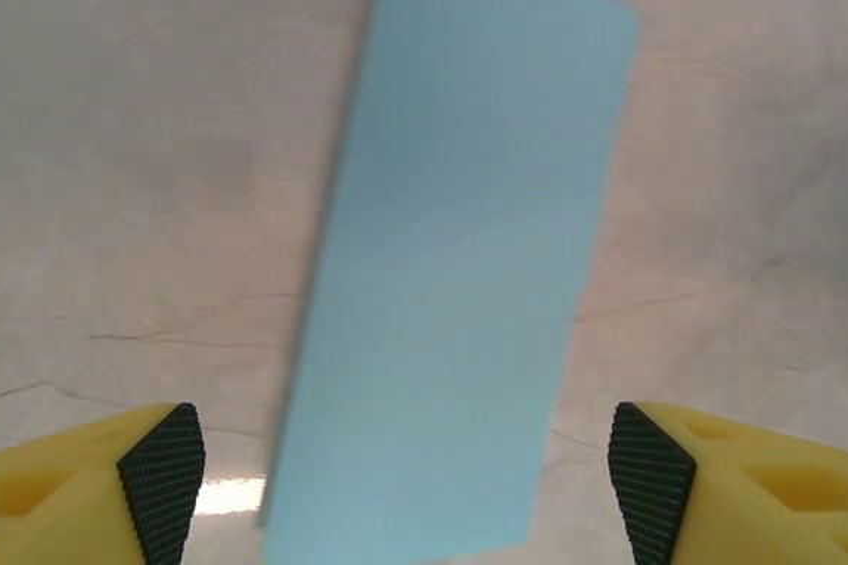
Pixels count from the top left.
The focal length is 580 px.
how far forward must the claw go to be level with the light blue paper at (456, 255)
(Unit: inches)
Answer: Approximately 3.8 inches.
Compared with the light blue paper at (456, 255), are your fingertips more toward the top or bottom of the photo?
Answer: Bottom.
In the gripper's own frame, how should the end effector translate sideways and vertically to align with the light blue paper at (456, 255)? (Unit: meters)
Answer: Right by 0.018 meters, down by 0.023 meters.
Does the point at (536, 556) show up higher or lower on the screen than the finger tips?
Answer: Lower.
